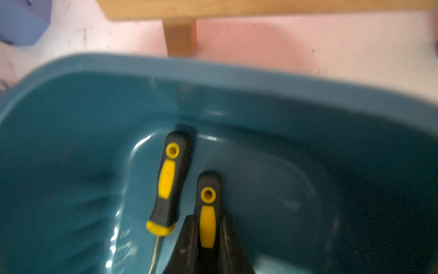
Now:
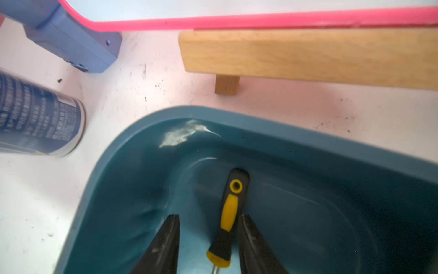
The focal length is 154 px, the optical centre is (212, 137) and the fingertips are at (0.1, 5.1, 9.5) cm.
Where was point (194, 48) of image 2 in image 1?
out of view
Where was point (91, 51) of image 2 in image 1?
[10, 16]
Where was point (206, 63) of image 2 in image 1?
[131, 5]
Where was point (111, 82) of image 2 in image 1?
[47, 55]
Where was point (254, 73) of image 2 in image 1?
[191, 11]
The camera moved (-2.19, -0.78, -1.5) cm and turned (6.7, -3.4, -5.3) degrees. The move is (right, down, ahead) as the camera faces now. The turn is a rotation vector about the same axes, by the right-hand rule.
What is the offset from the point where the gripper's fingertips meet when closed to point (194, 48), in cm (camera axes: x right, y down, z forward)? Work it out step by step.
Match in image 1: out of view, so can't triangulate
Estimated depth ≈ 8.2 cm
Right of the camera ≈ -1.0 cm
Down from the camera ≈ -4.4 cm
From the fingertips = (right, down, depth) − fingertips = (-1.0, -4.4, 8.2) − (0.1, 5.1, 9.5) = (-1.1, -9.5, -1.3) cm
Is that point where the fingertips would close? no
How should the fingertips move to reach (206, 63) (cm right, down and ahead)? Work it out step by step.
Match in image 1: (131, 5)
Lens distortion: small
With the camera's turn undone = (131, 5) rotated by (-6.7, 3.4, 5.3) degrees = (159, 31)
Parallax in x = 159 − 206 = -47 px
Pixels from centre = 159 − 212 = -53 px
Depth = (focal length × move right − pixels from centre × move ahead) / parallax = (154 × (-2.19) − (-53) × (-1.5)) / (-47) = (-337.26 − 79.5) / (-47) = -416.76 / (-47) = 8.9 cm
Right of the camera ≈ -0.4 cm
Down from the camera ≈ -3.9 cm
From the fingertips = (right, down, depth) − fingertips = (-0.4, -3.9, 8.9) − (0.1, 5.1, 9.5) = (-0.5, -9.0, -0.6) cm
Is that point where the fingertips would close? no
